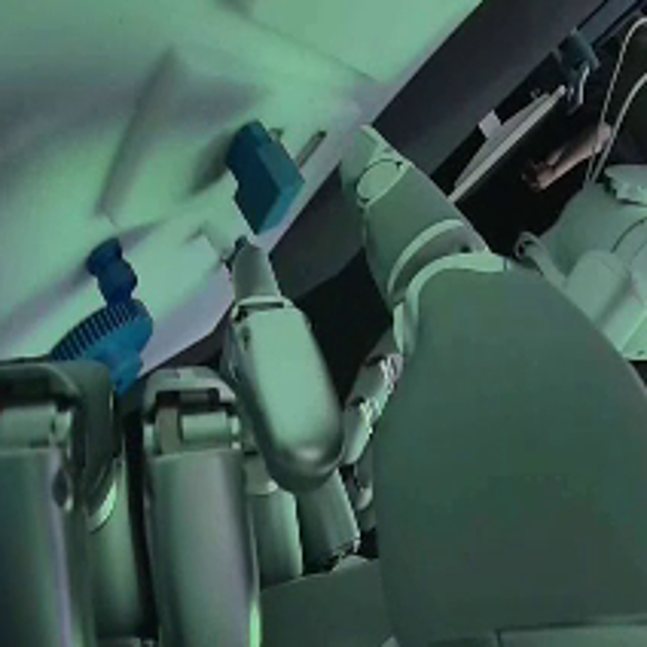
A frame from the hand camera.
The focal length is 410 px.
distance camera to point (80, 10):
6.7 cm
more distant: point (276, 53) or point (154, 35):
point (276, 53)
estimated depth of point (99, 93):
8.8 cm
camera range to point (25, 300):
12.2 cm
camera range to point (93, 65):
8.0 cm
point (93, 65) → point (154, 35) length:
1.6 cm
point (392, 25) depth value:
15.0 cm
